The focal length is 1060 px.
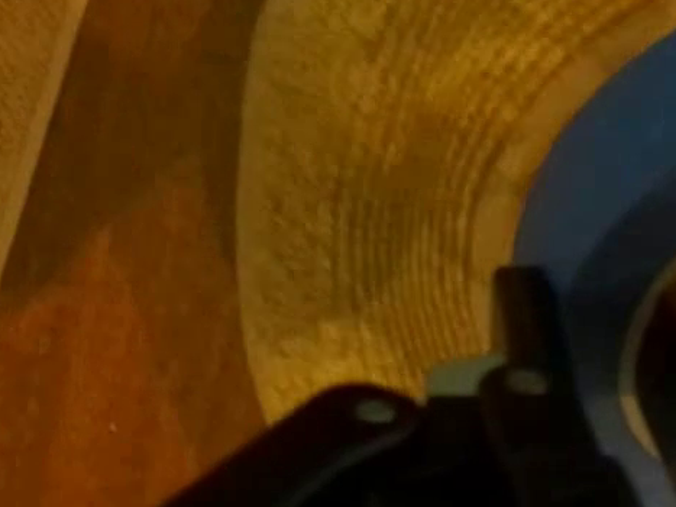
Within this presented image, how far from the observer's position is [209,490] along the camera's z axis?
0.355ft

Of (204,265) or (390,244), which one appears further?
(204,265)

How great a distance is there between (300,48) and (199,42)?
0.391 ft

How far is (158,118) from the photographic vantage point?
0.351 metres

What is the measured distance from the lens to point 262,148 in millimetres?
241

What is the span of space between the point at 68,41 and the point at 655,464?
25.1cm

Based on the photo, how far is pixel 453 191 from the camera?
24.0cm

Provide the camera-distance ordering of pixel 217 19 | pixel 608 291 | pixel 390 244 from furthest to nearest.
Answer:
pixel 217 19 → pixel 390 244 → pixel 608 291

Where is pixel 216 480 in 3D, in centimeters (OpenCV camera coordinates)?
(-1.2, 2.3, 11.0)

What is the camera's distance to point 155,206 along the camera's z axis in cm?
35.4

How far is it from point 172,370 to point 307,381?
0.139m

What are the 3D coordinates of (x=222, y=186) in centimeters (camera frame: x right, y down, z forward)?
(-3.8, -2.2, 35.3)

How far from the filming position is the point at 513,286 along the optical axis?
0.516 ft

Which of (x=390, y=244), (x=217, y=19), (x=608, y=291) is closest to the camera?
(x=608, y=291)

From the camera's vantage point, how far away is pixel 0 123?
35.0cm

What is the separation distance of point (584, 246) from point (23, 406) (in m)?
0.262

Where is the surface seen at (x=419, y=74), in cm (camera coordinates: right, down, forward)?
(1.8, -3.9, 23.2)

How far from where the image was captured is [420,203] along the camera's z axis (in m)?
0.237

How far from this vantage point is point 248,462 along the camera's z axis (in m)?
0.113

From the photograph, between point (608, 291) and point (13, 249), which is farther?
point (13, 249)

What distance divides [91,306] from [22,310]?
0.075 ft

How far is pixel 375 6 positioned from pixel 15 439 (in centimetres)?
21.0

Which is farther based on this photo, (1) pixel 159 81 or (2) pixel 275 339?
(1) pixel 159 81
